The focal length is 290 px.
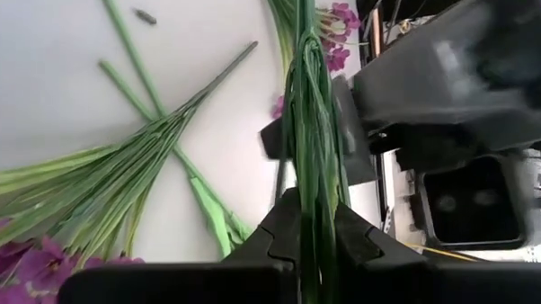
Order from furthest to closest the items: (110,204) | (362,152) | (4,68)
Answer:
(110,204) > (4,68) > (362,152)

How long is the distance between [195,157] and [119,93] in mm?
84

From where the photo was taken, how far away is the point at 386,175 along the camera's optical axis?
679mm

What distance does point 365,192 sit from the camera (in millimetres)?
601

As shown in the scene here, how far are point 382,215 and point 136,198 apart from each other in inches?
24.73

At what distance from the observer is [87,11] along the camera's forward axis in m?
0.189

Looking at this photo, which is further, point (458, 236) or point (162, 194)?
point (162, 194)

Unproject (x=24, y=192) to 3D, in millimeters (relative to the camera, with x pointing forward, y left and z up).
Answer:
(170, 140, -23)

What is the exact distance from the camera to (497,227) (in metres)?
0.136

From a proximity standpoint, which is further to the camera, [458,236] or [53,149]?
[53,149]

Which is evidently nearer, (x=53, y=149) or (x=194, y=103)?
(x=53, y=149)

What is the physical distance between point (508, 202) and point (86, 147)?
0.244 m

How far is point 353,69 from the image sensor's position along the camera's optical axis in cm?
50.6

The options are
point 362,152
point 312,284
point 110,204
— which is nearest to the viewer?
point 312,284

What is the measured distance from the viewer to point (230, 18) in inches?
11.11

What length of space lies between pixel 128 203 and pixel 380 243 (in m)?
0.191

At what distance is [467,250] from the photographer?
146 millimetres

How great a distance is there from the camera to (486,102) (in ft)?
0.307

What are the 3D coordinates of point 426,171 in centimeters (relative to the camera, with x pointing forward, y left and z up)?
(14.7, -8.1, -1.0)

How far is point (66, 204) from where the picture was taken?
0.177m

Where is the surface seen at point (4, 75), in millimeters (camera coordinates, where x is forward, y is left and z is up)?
(162, 144, 42)

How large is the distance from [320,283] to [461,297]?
42 millimetres

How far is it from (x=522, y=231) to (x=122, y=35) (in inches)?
10.34
